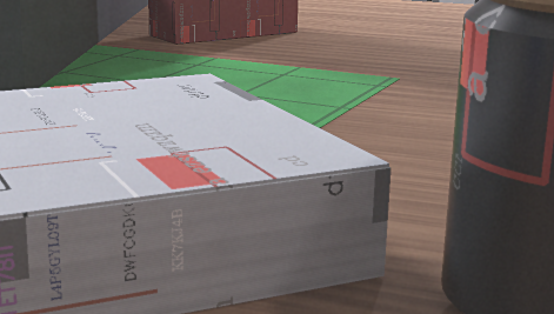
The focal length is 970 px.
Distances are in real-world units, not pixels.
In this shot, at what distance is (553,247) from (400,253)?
81 millimetres

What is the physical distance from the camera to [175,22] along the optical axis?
25.25 inches

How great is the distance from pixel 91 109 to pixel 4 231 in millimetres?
105

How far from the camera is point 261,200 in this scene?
0.863 ft

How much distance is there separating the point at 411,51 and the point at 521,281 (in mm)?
415

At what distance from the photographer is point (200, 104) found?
343 mm

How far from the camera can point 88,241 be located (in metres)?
0.243

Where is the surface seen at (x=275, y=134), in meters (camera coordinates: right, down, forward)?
(0.000, -0.007, 0.307)

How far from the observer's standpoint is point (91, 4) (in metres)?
0.622

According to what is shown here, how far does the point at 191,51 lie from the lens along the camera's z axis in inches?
24.62

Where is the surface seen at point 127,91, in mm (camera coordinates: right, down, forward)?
(-56, -25, 360)

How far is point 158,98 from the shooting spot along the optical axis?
1.149ft

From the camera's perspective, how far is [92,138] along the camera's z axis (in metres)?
0.298

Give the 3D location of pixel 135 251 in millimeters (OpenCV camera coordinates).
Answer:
(-37, 24, 250)

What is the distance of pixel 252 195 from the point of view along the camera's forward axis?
26.1 cm
